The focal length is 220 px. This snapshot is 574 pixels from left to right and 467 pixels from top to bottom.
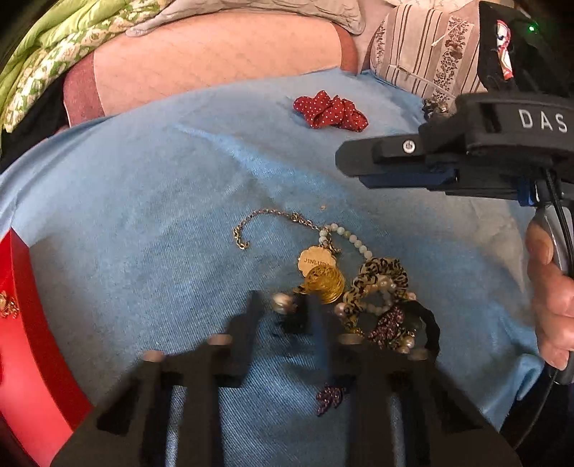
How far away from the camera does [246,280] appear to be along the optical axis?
0.14 meters

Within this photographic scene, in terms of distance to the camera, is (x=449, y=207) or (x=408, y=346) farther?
(x=449, y=207)

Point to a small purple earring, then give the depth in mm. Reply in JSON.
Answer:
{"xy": [330, 395], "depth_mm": 94}

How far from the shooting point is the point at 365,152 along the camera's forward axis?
94 mm

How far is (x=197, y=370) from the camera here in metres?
0.06

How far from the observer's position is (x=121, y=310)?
0.358ft

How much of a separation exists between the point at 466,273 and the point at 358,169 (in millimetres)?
154

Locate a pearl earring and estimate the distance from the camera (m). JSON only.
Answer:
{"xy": [282, 304], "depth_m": 0.117}

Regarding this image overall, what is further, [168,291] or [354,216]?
[354,216]

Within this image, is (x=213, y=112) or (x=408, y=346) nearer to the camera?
(x=408, y=346)

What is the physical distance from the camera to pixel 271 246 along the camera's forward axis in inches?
5.93

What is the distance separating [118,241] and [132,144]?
0.16m

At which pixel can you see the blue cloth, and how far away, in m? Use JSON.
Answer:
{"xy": [143, 200], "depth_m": 0.161}

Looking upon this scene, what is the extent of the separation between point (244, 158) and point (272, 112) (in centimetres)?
12.5

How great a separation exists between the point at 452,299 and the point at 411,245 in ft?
0.20

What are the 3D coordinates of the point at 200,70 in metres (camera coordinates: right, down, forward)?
(-0.179, -0.357, 0.336)

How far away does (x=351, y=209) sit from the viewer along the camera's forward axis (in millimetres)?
177

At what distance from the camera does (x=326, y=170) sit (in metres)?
0.21

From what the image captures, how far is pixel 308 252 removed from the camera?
148 mm

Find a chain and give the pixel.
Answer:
(265,211)

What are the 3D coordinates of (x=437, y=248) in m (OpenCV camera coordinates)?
(0.136, 0.007, 0.164)
